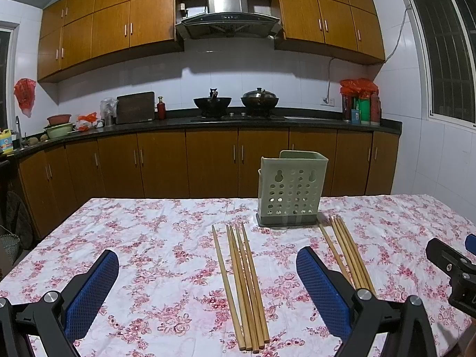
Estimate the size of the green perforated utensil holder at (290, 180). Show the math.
Physical span ≈ 15.7 cm
Opposite edges: (290, 226), (294, 150)
Apparent span = √((294 − 290)² + (226 − 150)²) = 76 px
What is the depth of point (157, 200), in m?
0.571
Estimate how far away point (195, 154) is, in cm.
157.4
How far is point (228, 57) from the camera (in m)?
1.788
